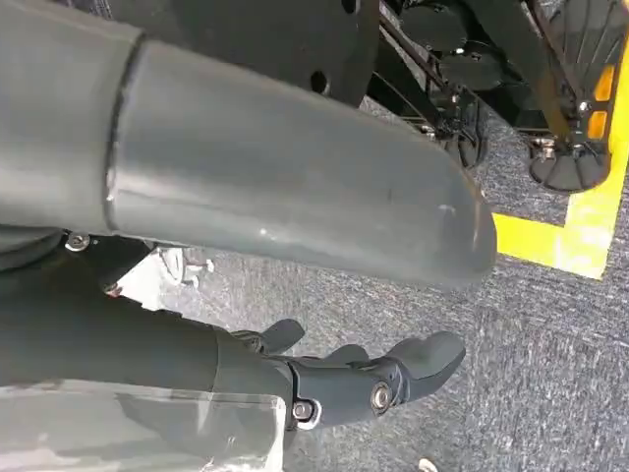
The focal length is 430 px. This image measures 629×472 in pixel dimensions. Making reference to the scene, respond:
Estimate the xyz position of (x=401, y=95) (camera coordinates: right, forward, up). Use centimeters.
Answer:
(8.0, 38.4, 12.8)

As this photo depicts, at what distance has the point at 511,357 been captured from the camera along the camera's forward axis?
0.427 m

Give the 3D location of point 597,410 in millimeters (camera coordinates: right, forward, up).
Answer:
(253, 358, -157)

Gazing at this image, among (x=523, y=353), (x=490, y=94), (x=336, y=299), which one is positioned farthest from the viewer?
(x=336, y=299)

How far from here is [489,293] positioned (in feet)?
1.449

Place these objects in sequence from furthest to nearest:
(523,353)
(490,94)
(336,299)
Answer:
1. (336,299)
2. (523,353)
3. (490,94)

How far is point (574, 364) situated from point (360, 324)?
0.291 meters

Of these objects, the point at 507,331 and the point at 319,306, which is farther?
the point at 319,306

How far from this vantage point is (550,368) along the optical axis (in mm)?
392

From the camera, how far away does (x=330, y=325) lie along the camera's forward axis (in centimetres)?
66.4

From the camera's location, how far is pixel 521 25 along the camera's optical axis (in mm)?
246

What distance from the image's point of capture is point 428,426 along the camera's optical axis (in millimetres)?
533

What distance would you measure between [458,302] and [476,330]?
3.7 centimetres

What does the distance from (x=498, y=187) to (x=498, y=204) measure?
1.7 cm

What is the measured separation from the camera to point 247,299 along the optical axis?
88.9 centimetres

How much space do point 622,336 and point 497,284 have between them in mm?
123

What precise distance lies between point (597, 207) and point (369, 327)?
0.335m

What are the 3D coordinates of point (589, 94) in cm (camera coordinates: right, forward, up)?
(21.7, 31.8, 11.2)

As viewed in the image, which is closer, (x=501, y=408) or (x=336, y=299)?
(x=501, y=408)

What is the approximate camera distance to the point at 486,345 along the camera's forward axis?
17.81 inches

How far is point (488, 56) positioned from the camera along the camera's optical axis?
24.9 cm

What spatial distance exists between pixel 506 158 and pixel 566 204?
0.072 meters
